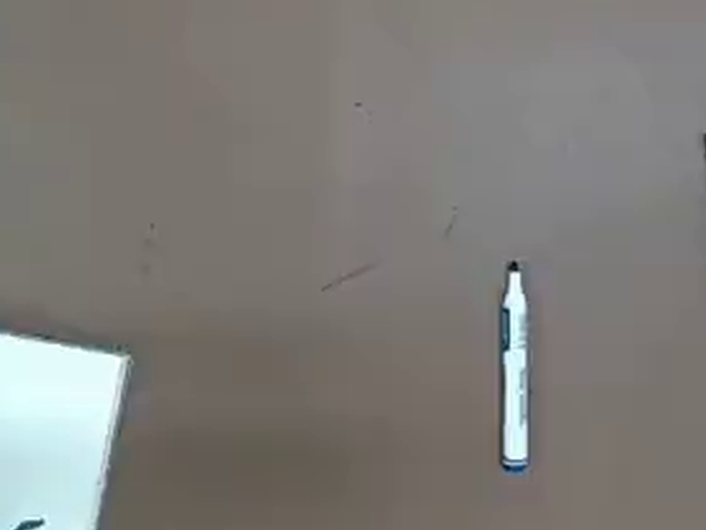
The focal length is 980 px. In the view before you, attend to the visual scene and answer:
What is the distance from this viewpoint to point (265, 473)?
0.654 meters

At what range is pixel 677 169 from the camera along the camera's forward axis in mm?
623

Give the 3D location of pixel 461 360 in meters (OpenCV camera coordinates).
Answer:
(0.072, 0.063, 0.641)

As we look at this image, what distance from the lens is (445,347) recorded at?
2.103ft

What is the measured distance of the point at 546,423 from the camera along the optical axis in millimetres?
638

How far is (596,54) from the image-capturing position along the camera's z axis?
623 millimetres

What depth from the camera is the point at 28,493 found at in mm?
657

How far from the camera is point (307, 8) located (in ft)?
2.086

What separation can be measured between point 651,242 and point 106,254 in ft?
1.169

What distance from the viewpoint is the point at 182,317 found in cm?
65.3

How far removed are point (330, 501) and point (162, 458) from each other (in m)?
0.113

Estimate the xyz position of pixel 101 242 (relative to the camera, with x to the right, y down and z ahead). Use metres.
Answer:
(-0.160, -0.015, 0.654)

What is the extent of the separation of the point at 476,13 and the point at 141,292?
0.930ft

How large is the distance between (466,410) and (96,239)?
265 millimetres

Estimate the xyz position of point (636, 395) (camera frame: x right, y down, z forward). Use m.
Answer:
(0.189, 0.087, 0.633)

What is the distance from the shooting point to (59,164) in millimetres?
654

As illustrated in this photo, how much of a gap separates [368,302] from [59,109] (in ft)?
0.772

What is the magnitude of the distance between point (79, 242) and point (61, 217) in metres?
0.020
